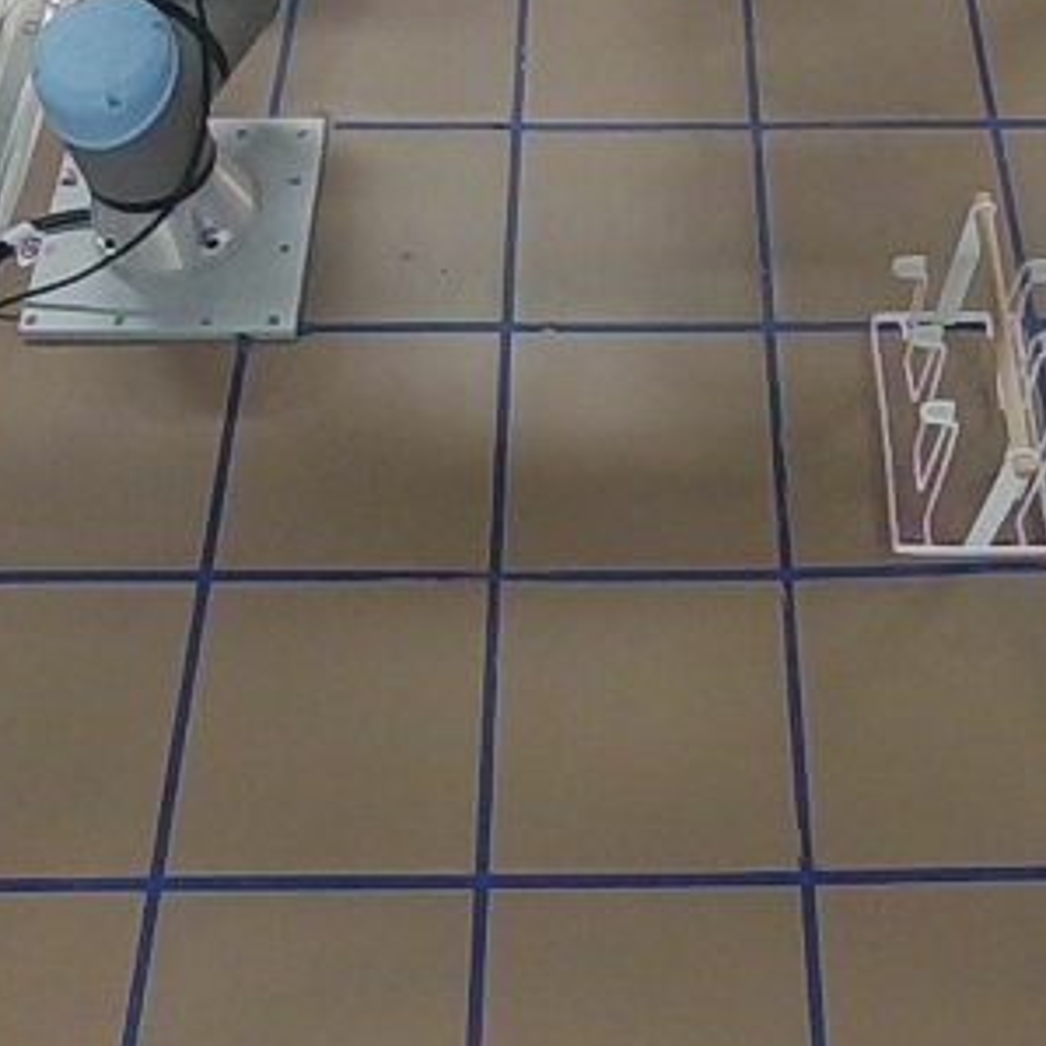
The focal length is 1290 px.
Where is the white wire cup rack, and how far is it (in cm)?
(967, 446), 111.5 cm
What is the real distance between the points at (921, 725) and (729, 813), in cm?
16.5
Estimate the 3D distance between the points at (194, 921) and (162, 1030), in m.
0.071
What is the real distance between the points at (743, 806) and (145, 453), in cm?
58.8
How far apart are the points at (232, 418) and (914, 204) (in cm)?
66.9
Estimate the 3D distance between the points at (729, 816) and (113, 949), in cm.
45.3
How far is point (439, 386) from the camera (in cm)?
115.0
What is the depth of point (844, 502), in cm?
109.5
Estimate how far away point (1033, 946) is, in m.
0.920
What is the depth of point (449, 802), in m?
0.973
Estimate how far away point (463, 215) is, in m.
1.249
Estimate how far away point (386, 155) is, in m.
1.281
